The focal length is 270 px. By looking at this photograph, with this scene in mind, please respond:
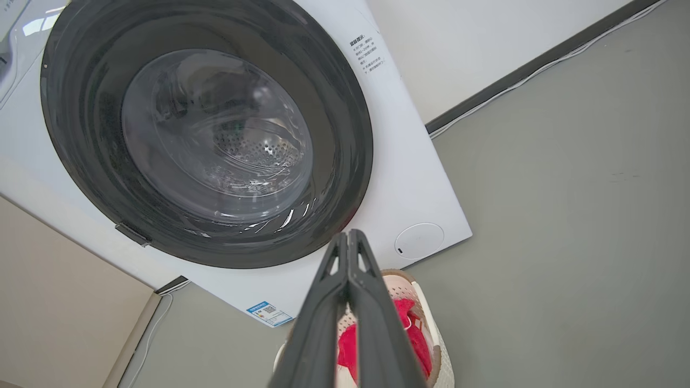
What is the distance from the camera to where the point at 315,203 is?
19.50 inches

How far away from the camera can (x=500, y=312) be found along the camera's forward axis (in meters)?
0.497

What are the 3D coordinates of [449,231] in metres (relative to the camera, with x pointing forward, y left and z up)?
(0.597, -0.237, -0.083)

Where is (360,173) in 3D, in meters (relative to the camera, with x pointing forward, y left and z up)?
(0.445, -0.027, 0.035)

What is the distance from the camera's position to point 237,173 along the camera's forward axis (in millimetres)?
517

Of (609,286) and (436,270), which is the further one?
(436,270)

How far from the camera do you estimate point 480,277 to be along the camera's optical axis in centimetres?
55.8

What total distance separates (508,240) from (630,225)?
0.670ft

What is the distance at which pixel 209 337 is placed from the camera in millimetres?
929

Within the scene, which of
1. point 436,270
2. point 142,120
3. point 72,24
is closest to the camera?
point 72,24

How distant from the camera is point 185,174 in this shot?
1.641 feet

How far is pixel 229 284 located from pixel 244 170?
327mm

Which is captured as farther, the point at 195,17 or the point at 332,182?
the point at 332,182

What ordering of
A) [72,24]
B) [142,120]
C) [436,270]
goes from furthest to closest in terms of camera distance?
[436,270] → [142,120] → [72,24]

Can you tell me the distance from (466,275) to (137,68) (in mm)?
689

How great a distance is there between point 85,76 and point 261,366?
29.84 inches

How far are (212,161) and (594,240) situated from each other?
72.8 centimetres

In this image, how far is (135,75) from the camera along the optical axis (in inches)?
14.11

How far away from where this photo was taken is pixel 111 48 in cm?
31.8

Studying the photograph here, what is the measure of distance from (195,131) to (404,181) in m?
0.382

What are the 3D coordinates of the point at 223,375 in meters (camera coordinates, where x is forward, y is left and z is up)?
(0.784, 0.362, -0.542)

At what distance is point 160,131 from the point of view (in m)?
0.440

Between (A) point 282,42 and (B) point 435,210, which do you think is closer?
(A) point 282,42
